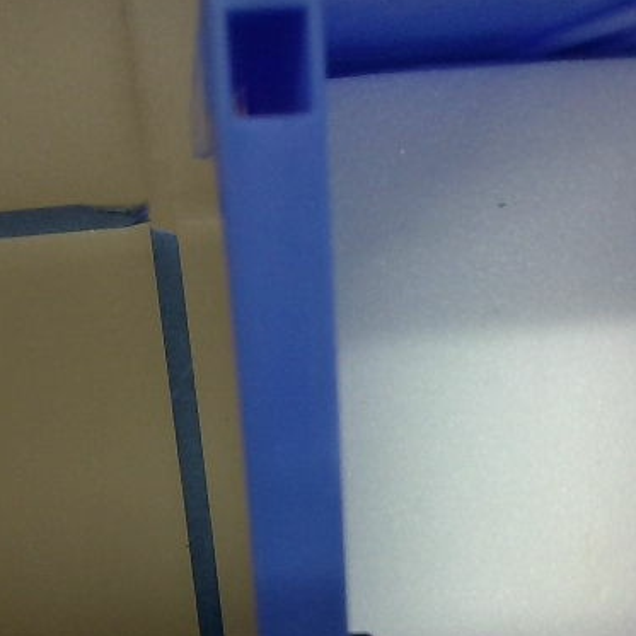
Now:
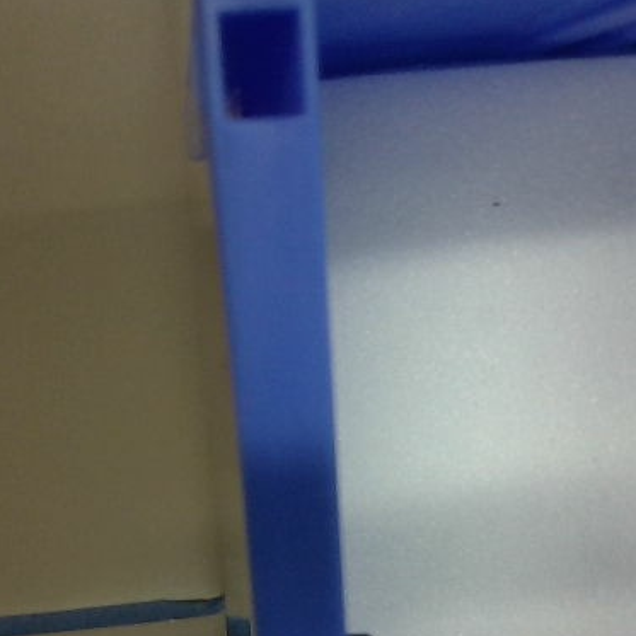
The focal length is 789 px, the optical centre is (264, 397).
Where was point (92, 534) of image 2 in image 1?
[6, 122]
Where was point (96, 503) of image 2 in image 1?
[9, 84]
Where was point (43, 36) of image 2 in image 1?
out of view
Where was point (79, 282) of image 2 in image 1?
out of view
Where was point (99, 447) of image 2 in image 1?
[10, 16]
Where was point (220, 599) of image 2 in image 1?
[146, 206]
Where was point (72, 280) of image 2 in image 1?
out of view
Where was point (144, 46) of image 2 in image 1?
out of view
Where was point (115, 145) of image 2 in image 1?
out of view
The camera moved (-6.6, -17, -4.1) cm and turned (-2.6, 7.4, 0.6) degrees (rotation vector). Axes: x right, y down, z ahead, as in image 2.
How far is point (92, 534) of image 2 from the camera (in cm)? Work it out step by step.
In image 1: (6, 122)
Lens distortion: small
With the camera's turn undone = (6, 122) rotated by (2.6, -7.4, -0.6) degrees = (-122, 68)
Parallax in y = 68 − 534 = -466 px
Pixels from centre = 68 − 397 = -329 px
Depth = (focal length × move down − pixels from centre × move ahead) ÷ parallax = (789 × (-17) − (-329) × (-4.1)) ÷ (-466) = (-13413 − 1348.9) ÷ (-466) = -14761.9 ÷ (-466) = 31.7 cm
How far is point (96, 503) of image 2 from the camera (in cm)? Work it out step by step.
In image 1: (9, 84)
Lens distortion: small
With the camera's turn undone = (9, 84) rotated by (2.6, -7.4, -0.6) degrees = (-119, 27)
Parallax in y = 27 − 503 = -476 px
Pixels from centre = 27 − 397 = -370 px
Depth = (focal length × move down − pixels from centre × move ahead) ÷ parallax = (789 × (-17) − (-370) × (-4.1)) ÷ (-476) = (-13413 − 1517) ÷ (-476) = -14930 ÷ (-476) = 31.4 cm
